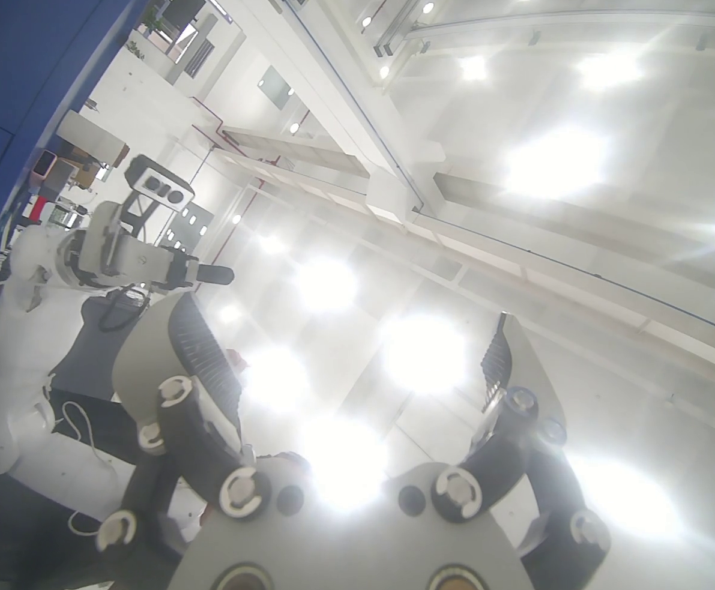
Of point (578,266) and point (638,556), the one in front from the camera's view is point (638,556).
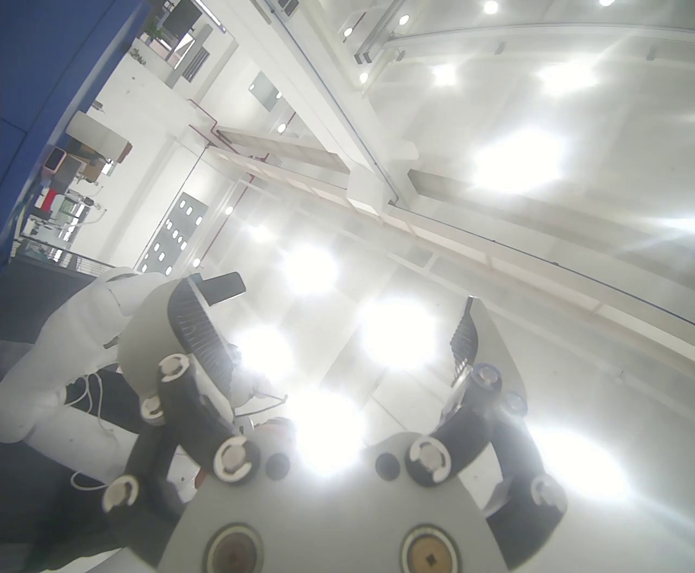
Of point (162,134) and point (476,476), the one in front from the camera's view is point (476,476).
